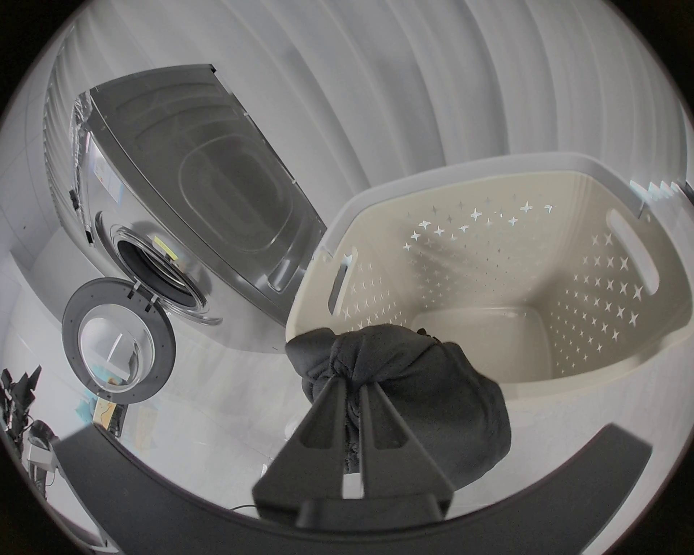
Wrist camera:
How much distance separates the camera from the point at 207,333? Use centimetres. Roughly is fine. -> 66 cm
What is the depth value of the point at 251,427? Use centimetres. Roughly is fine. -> 48 cm
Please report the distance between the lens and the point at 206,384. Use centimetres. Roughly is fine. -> 72 cm
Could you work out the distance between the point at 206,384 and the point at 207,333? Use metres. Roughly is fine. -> 0.33 m
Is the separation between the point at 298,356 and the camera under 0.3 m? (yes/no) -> yes
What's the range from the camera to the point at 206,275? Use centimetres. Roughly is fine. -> 29 cm
